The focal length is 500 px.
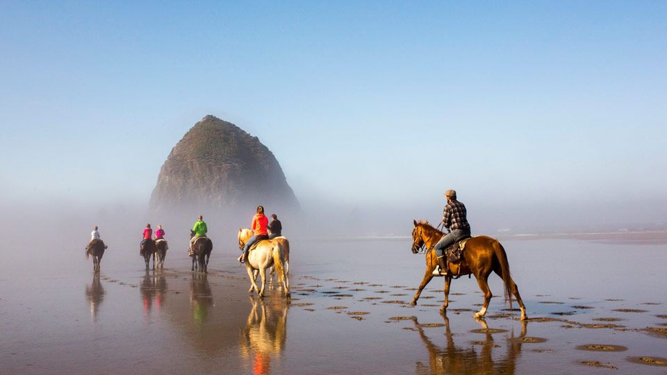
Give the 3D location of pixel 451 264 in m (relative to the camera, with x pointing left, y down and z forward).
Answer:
(-2.63, 1.70, 11.14)

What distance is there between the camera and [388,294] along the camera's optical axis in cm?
1468

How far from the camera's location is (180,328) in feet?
32.5

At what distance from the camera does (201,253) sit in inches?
941

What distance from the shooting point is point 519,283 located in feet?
55.8

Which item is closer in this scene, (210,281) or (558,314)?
(558,314)

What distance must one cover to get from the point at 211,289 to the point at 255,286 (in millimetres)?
2129

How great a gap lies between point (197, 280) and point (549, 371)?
1631cm

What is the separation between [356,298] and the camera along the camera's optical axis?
45.7 ft

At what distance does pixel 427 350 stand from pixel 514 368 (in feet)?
4.81

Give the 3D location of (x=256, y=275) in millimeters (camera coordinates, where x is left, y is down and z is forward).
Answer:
(2532, 2898, 16578)

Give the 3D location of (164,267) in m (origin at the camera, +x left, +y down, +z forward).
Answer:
(9.64, 4.57, 28.64)

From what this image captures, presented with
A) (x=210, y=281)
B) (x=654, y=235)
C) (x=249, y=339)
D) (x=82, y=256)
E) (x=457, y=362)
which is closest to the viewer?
(x=457, y=362)

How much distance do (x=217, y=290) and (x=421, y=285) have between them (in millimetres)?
7471

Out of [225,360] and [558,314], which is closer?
[225,360]

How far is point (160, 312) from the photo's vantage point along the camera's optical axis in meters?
11.9

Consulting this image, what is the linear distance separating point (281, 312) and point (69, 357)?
511cm

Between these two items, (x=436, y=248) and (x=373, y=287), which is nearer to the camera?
(x=436, y=248)

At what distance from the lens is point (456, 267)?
11078mm

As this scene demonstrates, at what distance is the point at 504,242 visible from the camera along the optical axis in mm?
51938

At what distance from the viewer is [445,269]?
11219 mm

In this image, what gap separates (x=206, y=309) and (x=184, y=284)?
699 cm

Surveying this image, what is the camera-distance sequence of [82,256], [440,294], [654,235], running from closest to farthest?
[440,294]
[82,256]
[654,235]
